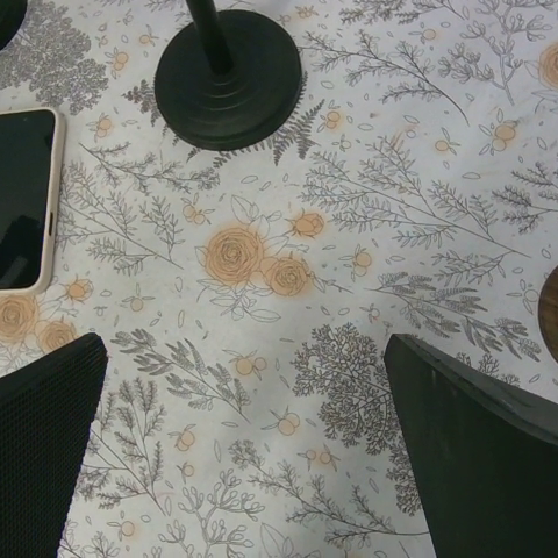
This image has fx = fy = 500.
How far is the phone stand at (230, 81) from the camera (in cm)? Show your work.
True size ≈ 11.2 cm
Edges: (160, 58), (296, 103)
Apparent size = sqrt((296 - 160)^2 + (103 - 58)^2) = 143 px
Depth = focal length * true size / apparent size = 500 * 11.2 / 143 = 39.2 cm
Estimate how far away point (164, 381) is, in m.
0.342
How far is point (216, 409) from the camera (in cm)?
33.2
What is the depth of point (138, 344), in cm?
35.2
